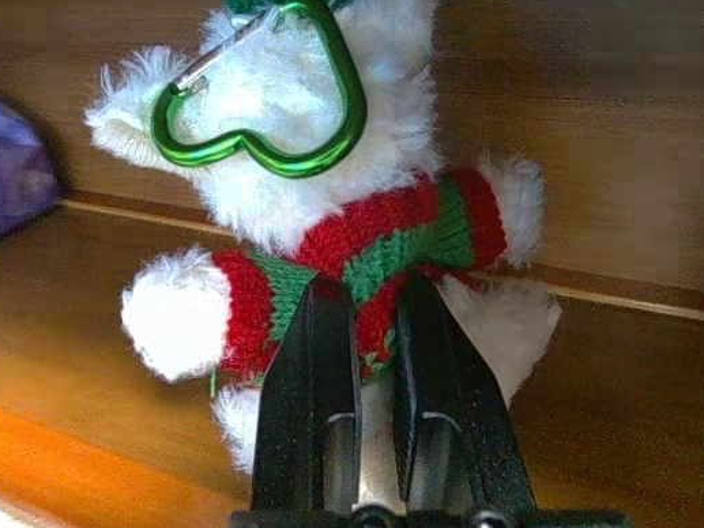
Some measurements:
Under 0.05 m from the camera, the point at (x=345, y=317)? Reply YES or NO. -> NO.
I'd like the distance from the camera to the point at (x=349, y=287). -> It's roughly 0.101 m from the lens.
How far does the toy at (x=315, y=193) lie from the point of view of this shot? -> Maybe 0.101 m.
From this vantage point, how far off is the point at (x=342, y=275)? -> Looks like 0.103 m.
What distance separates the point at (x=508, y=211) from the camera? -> I'd say 0.134 m.
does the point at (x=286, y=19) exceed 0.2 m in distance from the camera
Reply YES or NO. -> NO.
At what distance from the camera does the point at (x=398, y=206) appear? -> Somewhere near 0.103 m.
